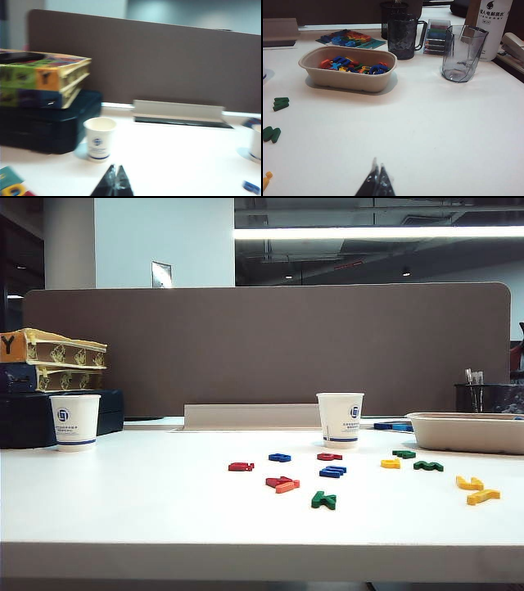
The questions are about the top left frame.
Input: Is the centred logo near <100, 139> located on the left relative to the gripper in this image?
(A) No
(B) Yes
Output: B
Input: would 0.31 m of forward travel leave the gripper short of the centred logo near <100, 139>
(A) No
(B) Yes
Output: A
